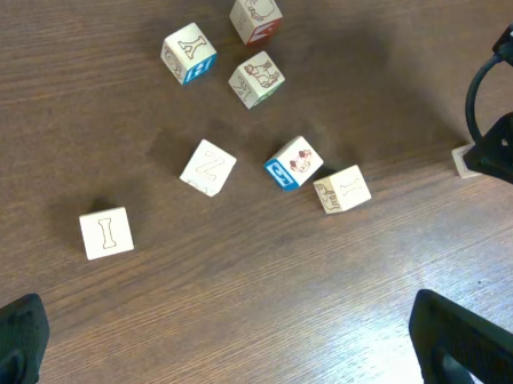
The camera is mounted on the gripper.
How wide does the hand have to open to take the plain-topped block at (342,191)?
approx. 0.038 m
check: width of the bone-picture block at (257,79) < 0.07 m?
yep
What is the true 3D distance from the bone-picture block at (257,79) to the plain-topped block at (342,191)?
approx. 0.114 m
